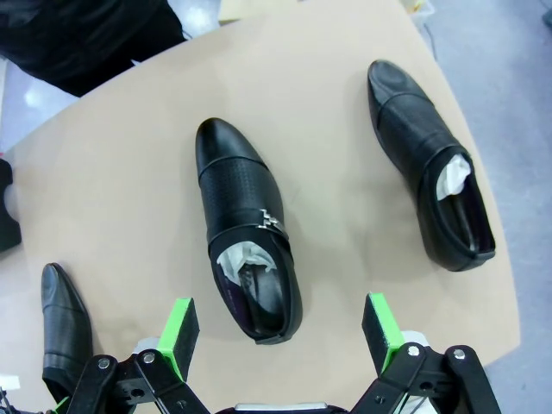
The camera depth at the outer shoe at (431, 164) is 27.8 cm.
Looking through the camera, the point at (460, 74) is about 124.6 cm away.
The camera sees the point at (134, 238) at a depth of 40.4 cm.
Comparing the point at (435, 397) and the point at (11, 154), the more distant object is the point at (11, 154).
